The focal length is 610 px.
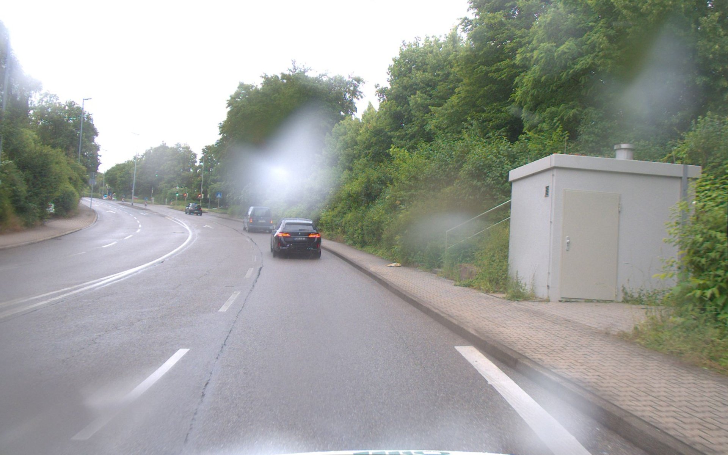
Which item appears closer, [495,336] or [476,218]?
[495,336]

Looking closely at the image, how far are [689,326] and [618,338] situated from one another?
828 millimetres

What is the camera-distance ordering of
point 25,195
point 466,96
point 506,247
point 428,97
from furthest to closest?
point 428,97
point 25,195
point 466,96
point 506,247

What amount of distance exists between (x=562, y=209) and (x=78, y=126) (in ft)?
192

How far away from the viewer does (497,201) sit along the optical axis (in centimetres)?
1930

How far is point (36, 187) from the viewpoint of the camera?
33.7 metres

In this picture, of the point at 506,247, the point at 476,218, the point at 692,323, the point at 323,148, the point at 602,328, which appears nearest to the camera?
the point at 692,323

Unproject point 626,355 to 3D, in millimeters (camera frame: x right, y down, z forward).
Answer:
(2821, 1380, 6743)

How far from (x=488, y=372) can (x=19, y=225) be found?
30058 millimetres

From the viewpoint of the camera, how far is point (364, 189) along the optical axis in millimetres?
29848

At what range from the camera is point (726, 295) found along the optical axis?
22.3 ft

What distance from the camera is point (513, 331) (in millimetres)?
8132

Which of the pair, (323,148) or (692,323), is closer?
(692,323)

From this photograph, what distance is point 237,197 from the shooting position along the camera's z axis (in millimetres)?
75987

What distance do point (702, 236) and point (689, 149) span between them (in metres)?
7.71

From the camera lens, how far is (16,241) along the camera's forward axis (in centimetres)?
2736

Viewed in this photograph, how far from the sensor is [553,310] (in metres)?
10.2

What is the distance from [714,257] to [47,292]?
12.1 m

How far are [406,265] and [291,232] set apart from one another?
5301 millimetres

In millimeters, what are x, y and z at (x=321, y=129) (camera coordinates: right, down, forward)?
(-5838, -10878, 74324)

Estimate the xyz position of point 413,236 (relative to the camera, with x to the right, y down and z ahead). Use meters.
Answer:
(1.48, 0.39, 20.66)

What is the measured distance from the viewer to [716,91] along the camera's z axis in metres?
17.5

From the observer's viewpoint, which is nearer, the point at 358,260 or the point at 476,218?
the point at 476,218
